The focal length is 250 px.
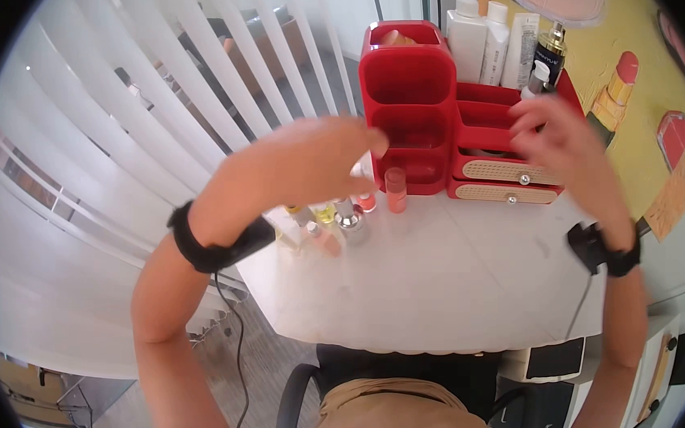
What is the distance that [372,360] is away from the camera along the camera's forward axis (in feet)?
1.654

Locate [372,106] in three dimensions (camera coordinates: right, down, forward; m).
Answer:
(0.040, -0.148, 0.317)

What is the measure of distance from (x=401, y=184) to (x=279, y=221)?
0.731ft

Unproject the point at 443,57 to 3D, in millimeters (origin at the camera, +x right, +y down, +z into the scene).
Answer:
(122, -195, 243)

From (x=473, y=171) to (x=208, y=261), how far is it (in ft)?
1.114

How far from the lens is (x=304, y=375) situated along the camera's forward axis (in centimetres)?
46.1

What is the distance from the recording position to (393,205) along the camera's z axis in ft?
1.328

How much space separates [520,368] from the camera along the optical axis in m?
0.386

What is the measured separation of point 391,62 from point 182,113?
0.531 m

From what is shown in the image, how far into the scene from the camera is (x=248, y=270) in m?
0.440

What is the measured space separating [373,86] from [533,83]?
0.231 meters

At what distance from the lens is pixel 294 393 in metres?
0.434

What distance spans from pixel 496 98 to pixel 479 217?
0.205 meters

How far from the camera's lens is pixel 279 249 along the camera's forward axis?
44.3cm

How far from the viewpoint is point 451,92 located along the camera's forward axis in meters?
0.274

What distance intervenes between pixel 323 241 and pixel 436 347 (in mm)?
253

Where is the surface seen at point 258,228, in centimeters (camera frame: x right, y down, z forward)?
(-7.9, 1.3, 22.6)

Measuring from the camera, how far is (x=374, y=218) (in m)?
0.431
